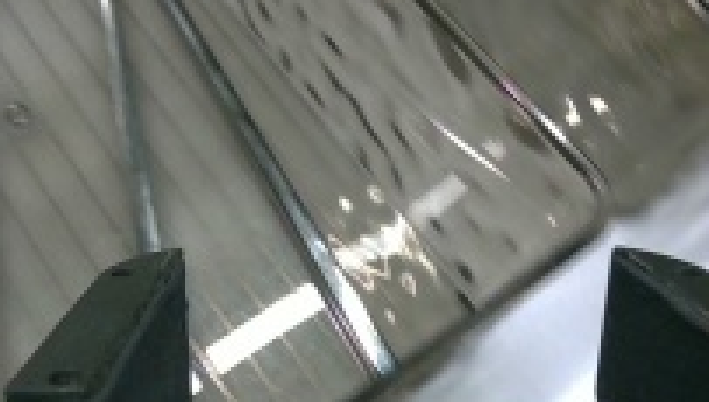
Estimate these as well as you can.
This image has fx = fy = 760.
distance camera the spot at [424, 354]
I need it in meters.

0.192 m

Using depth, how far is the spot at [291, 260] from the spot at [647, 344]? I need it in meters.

0.129 m

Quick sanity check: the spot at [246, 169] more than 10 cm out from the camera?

yes

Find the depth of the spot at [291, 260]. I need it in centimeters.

20.8 cm

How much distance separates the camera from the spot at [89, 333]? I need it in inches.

3.1 in

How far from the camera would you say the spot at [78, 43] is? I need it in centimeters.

23.3 cm

